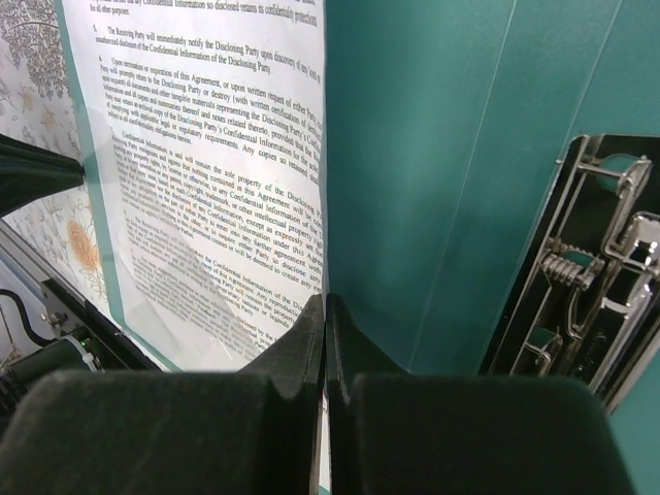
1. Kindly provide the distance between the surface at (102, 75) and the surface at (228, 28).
10.1 centimeters
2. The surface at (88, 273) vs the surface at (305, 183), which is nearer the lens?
the surface at (305, 183)
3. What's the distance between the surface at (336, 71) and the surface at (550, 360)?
10.3 centimeters
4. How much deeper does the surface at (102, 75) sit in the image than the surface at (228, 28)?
6.2 centimeters
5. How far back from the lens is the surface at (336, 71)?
12.3 centimeters
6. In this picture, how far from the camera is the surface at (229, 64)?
14.5 centimeters
